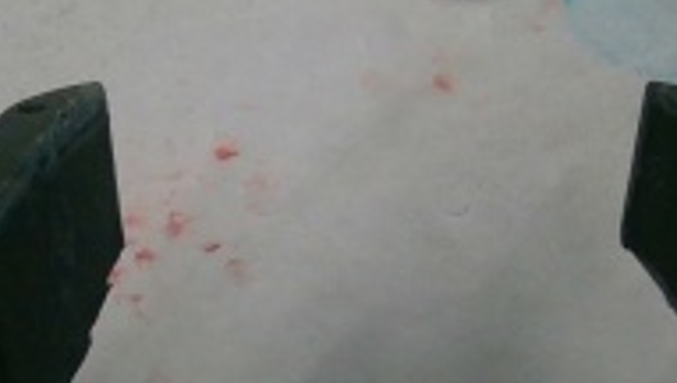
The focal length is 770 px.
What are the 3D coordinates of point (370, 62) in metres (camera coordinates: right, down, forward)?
(0.007, -0.027, 0.160)

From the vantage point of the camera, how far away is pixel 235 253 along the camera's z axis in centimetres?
14.2

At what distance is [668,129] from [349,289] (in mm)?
61

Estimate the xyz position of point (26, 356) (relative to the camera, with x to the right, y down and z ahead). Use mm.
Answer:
(-33, 17, 81)

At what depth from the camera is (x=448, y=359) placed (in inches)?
4.94

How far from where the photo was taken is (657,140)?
0.320ft

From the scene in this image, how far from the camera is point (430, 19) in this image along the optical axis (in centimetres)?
16.4

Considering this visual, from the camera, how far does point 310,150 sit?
15.1 cm

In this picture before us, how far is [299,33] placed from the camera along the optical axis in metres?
0.168

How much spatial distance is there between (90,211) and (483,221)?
0.069 metres

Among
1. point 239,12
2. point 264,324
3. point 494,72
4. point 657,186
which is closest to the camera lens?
point 657,186

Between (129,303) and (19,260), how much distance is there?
0.061 metres

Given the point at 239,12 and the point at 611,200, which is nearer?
the point at 611,200

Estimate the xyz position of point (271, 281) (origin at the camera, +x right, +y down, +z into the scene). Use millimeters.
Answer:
(-12, 16, 138)

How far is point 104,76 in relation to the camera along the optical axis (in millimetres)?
171

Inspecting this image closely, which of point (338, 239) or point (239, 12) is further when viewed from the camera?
point (239, 12)

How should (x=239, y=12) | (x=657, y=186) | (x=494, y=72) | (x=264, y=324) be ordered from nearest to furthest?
(x=657, y=186) → (x=264, y=324) → (x=494, y=72) → (x=239, y=12)

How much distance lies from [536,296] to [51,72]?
11.7cm

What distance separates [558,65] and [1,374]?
116 mm

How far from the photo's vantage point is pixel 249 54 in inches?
6.58

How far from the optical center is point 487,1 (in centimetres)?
16.4

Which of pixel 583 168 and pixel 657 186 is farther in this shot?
pixel 583 168
